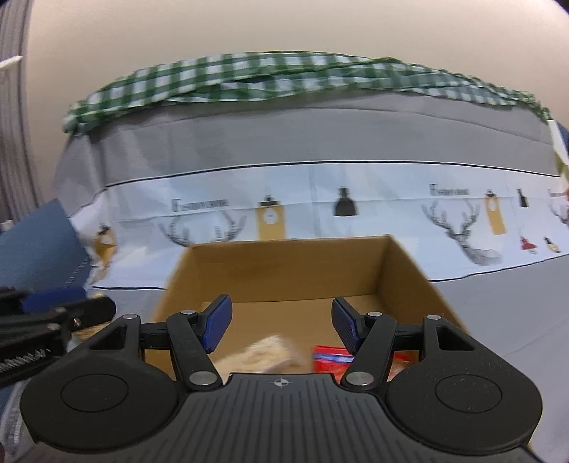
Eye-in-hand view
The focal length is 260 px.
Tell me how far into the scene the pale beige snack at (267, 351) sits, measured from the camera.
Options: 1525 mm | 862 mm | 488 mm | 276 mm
276 mm
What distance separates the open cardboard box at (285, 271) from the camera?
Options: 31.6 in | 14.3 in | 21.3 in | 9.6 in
14.3 in
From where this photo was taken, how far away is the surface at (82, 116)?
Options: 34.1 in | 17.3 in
17.3 in
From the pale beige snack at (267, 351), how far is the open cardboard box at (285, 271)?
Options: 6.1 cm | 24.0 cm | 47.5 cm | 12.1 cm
12.1 cm
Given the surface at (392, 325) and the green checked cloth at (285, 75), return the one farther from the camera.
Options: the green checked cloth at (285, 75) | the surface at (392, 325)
the green checked cloth at (285, 75)
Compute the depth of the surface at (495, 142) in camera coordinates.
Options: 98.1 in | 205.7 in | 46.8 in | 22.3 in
22.3 in
